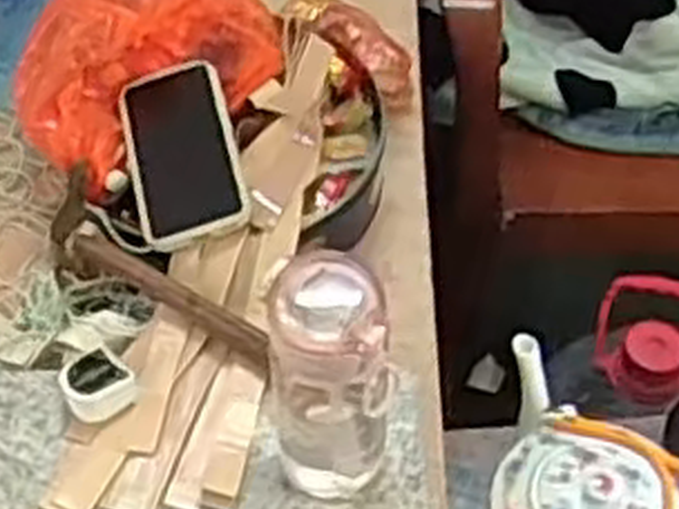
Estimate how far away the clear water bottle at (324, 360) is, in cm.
76.6
